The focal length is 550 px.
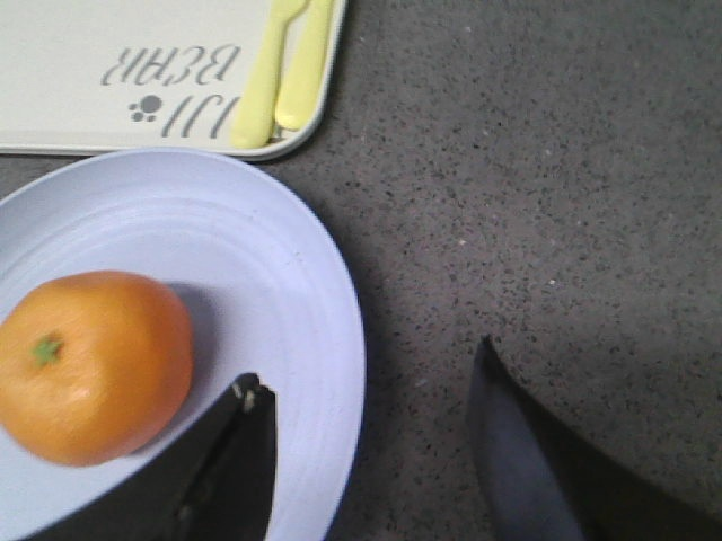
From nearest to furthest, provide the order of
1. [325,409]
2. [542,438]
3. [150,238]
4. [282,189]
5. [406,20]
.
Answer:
[542,438]
[325,409]
[282,189]
[150,238]
[406,20]

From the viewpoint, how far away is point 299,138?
28.2 cm

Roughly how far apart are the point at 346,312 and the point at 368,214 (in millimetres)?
67

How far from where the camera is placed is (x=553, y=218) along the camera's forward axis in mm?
255

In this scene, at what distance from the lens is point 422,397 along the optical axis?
0.231 m

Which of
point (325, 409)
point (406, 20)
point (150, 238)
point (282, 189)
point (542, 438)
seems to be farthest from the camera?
point (406, 20)

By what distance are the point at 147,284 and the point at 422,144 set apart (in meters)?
0.149

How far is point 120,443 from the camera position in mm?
204

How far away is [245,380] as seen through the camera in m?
0.107

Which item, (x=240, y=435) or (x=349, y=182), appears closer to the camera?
(x=240, y=435)

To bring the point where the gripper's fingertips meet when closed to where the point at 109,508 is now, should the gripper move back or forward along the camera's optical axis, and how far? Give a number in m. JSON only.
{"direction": "back", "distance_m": 0.048}

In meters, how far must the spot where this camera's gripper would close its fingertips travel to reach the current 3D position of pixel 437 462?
0.117

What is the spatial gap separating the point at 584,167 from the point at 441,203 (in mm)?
69

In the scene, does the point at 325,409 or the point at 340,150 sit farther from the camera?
the point at 340,150

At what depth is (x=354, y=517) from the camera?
21.6 centimetres

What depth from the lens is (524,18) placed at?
310 millimetres

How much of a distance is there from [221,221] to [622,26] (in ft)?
0.763

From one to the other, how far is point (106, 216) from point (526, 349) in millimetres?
211

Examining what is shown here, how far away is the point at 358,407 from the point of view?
0.202 metres

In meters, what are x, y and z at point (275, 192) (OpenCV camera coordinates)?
(-0.037, -0.029, 0.249)

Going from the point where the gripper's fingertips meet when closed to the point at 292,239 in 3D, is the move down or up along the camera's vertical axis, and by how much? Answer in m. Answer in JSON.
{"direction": "up", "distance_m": 0.040}

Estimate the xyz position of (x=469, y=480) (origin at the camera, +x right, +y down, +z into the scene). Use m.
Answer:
(0.043, 0.086, 0.215)

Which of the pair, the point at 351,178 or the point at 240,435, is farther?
the point at 351,178

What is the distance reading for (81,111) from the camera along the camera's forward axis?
0.329m

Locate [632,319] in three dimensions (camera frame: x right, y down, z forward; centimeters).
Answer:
(11.3, 2.6, 23.0)

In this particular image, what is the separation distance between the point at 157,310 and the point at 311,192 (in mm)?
102

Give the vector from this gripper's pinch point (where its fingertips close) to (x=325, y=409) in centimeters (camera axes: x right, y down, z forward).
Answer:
(-1.6, 2.8, 10.3)
